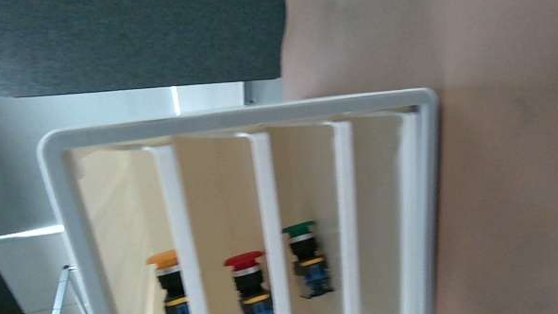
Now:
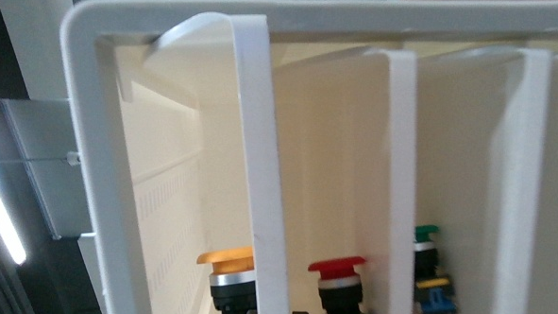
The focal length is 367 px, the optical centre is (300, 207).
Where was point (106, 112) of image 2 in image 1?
[73, 194]
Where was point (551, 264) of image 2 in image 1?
[385, 239]
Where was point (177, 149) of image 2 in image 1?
[111, 181]
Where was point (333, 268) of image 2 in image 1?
[241, 262]
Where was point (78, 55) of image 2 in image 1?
[51, 164]
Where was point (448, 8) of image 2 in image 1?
[282, 108]
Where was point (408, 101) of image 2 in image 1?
[265, 163]
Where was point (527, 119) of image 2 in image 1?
[342, 163]
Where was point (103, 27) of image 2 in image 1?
[65, 146]
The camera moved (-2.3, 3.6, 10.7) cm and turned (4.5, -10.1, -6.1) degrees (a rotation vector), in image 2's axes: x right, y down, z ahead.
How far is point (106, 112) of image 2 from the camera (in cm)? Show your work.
Match in image 1: (73, 194)
Lens distortion: small
With the camera's turn undone = (73, 194) rotated by (-4.5, 10.1, 6.1) degrees = (156, 204)
Shift in y = 204 - 112 = 92 px
Pixels from centre = 204 - 207 = -3 px
Depth = (focal length · move down - pixels from centre · move ahead) / shift = (367 · 3.6 - (-3) · 10.7) / 92 = (1321.2 - (-32.1)) / 92 = 1353.3 / 92 = 14.7 cm
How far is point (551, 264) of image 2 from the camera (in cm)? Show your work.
Match in image 1: (385, 239)
Lens distortion: small
With the camera's turn undone = (385, 239) rotated by (-4.5, 10.1, 6.1) degrees = (452, 284)
Shift in x = 452 - 551 = -99 px
Pixels from centre = 452 - 300 = 152 px
Depth = (focal length · move right - pixels from centre · move ahead) / shift = (367 · (-2.3) - 152 · 10.7) / (-99) = (-844.1 - 1626.4) / (-99) = -2470.5 / (-99) = 25.0 cm
